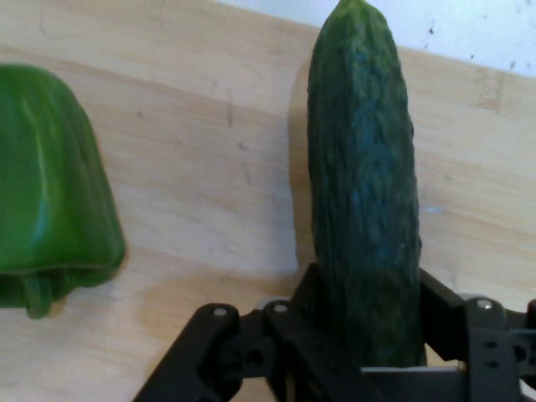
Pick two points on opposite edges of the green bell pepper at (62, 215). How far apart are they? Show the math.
True span ≈ 8.7 cm
Edges: (62, 81), (62, 297)
Span in the image = 297 − 81 = 216 px
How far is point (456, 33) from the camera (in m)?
0.25
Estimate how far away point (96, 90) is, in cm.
23.8
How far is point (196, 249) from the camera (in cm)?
22.4
